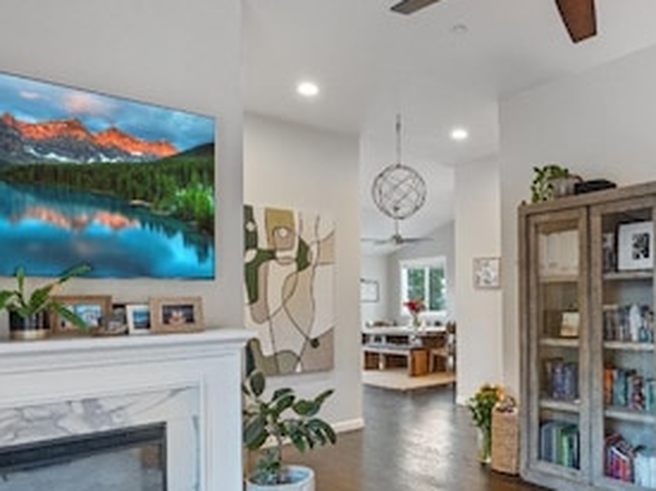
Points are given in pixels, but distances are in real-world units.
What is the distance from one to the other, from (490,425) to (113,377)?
2.65 m

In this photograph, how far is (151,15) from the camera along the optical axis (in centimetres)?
301

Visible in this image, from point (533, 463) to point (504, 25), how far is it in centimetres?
287

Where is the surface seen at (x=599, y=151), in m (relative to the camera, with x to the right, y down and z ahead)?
(1.94, -0.67, 3.65)

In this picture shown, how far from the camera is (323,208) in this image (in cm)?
546

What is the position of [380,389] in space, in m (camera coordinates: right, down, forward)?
(0.79, 1.99, 7.46)

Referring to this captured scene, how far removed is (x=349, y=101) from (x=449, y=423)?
3.20 metres

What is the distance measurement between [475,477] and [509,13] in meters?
3.06

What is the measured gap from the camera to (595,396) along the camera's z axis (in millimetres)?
3147

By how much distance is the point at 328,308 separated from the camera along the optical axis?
17.4ft

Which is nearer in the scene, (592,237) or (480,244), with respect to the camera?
(592,237)

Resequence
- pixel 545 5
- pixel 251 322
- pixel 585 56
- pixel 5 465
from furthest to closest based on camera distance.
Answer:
pixel 251 322 > pixel 585 56 > pixel 545 5 > pixel 5 465

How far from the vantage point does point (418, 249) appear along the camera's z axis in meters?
11.3

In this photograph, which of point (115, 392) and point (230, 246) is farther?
point (230, 246)

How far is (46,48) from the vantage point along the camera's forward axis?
2764mm

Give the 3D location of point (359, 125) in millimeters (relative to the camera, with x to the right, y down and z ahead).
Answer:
(370, -1097, 5321)

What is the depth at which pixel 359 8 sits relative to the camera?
10.9 feet

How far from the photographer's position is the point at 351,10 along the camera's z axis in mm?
3349

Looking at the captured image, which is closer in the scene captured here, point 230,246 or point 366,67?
point 230,246

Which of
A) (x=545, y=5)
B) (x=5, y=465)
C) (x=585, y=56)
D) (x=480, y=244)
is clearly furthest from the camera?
(x=480, y=244)

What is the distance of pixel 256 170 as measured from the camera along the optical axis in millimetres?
5223

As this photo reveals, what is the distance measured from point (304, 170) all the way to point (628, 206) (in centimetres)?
309

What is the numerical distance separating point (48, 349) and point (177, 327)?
57 centimetres
